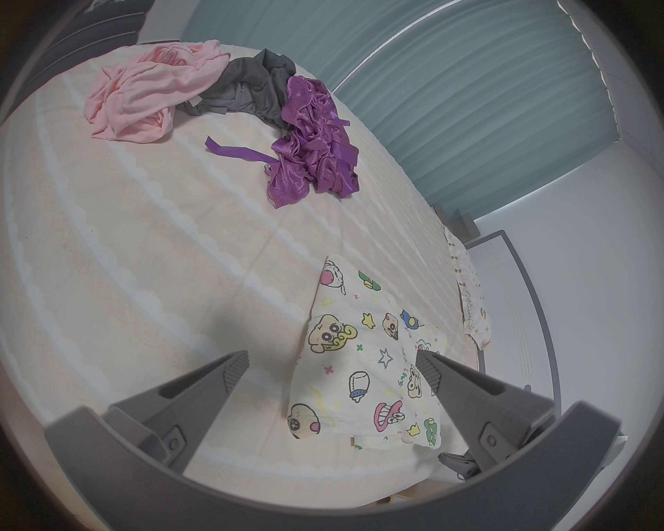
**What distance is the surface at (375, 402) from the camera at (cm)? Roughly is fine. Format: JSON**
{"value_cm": 15}

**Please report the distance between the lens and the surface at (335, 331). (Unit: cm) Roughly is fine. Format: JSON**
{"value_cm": 17}

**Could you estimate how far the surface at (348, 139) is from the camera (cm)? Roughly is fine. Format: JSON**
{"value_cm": 37}

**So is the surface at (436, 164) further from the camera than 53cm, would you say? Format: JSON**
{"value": true}

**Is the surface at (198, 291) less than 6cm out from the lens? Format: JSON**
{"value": false}

